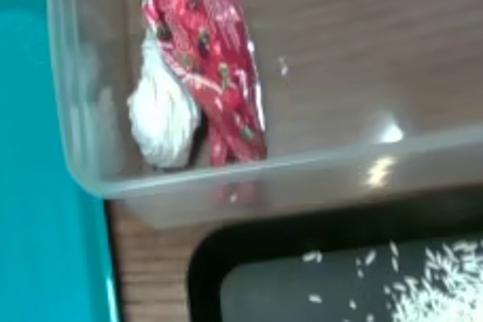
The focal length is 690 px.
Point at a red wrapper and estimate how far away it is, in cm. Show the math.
Position in the image: (189, 1)
Edges: (174, 73), (248, 42)
Span in pixels = √((248 − 174)² + (73 − 42)²) = 80 px
Actual span ≈ 4.3 cm
Depth = focal length × actual span / span in pixels = 690 × 4.3 / 80 = 37.1 cm
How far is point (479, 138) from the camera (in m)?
0.249
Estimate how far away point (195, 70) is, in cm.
34.8
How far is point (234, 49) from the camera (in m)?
0.354
